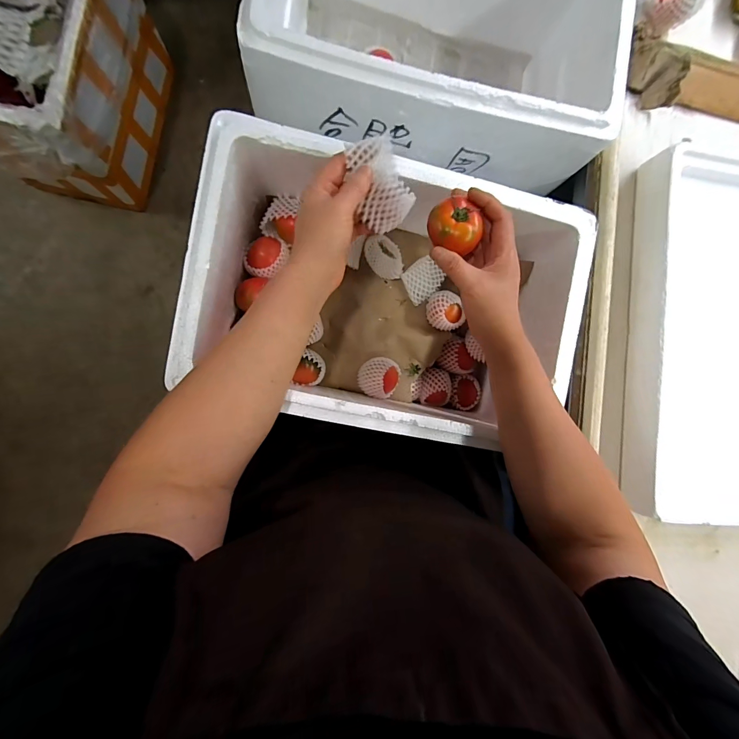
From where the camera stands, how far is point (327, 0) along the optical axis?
569 mm

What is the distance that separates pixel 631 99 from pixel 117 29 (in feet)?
3.69

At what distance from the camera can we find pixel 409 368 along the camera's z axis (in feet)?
1.74

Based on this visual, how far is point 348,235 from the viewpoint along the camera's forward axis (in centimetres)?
34.2

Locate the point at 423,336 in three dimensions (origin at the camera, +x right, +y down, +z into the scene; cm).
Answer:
(8.2, -5.0, 52.7)

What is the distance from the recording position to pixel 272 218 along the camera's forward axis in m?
0.46

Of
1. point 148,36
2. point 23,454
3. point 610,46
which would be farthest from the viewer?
point 23,454

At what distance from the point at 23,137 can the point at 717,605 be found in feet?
5.04

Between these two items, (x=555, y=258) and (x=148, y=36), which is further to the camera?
(x=148, y=36)

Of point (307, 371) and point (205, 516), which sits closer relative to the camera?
point (205, 516)

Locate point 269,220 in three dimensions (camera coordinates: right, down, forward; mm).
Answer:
(-133, -197, 464)

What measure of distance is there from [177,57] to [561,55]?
1.22 meters

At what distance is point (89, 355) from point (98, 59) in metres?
0.76

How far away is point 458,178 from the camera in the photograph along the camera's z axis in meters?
0.39

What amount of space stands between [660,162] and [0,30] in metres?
1.30

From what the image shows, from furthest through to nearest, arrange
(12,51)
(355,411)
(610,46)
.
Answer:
(12,51)
(610,46)
(355,411)

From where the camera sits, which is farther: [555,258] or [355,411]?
[555,258]

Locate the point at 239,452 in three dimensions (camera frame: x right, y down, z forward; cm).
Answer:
(-11.7, 7.5, 31.7)

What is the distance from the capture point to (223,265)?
1.317 ft

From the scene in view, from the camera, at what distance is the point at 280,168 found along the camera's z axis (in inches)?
16.47

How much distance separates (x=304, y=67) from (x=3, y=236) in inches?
49.46

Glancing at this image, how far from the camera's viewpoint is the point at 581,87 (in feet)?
1.54

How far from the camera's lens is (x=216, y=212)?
35.4 centimetres
